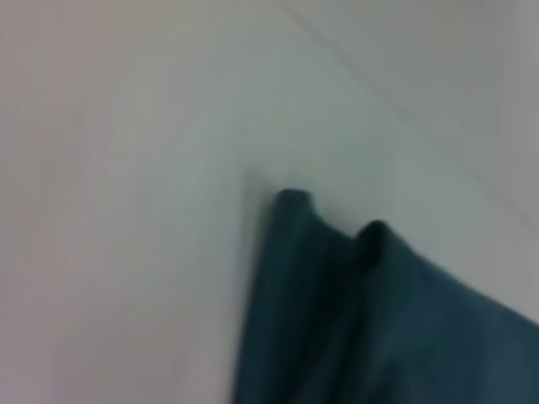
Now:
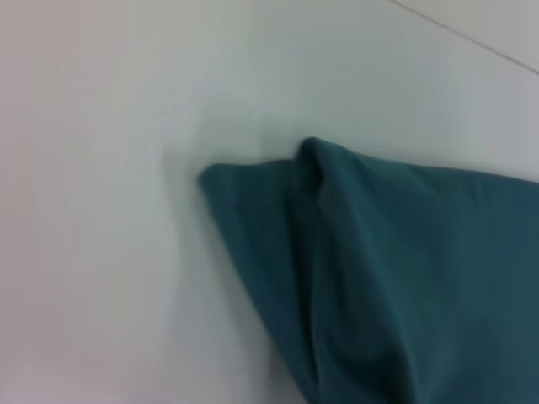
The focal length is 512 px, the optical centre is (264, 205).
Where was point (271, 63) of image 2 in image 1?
[330, 156]
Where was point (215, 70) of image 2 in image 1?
[284, 145]
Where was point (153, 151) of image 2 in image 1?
[219, 196]
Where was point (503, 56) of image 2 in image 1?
[514, 218]
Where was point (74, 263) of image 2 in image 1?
[125, 276]
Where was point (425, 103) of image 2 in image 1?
[450, 235]
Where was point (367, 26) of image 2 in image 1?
[409, 154]
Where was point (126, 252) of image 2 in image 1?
[175, 281]
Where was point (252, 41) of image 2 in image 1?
[317, 133]
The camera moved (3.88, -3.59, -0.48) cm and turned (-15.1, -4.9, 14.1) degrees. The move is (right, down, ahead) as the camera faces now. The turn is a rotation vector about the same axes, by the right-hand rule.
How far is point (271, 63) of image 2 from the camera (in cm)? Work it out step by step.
In image 1: (330, 156)
Lens distortion: small
With the camera's turn undone = (330, 156) rotated by (15.1, 4.9, -14.1) degrees = (348, -10)
Parallax in x = 348 - 271 = 77 px
Pixels from centre = 348 - 264 = 84 px
Depth = (focal length * move right - pixels from centre * move ahead) / parallax = (512 * 3.88 - 84 * (-0.48)) / 77 = (1986.56 - (-40.32)) / 77 = 2026.88 / 77 = 26.3 cm
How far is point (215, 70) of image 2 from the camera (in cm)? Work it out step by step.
In image 1: (284, 145)
Lens distortion: small
With the camera's turn undone = (284, 145) rotated by (15.1, 4.9, -14.1) degrees = (297, -8)
Parallax in x = 297 - 215 = 82 px
Pixels from centre = 297 - 264 = 33 px
Depth = (focal length * move right - pixels from centre * move ahead) / parallax = (512 * 3.88 - 33 * (-0.48)) / 82 = (1986.56 - (-15.84)) / 82 = 2002.4 / 82 = 24.4 cm
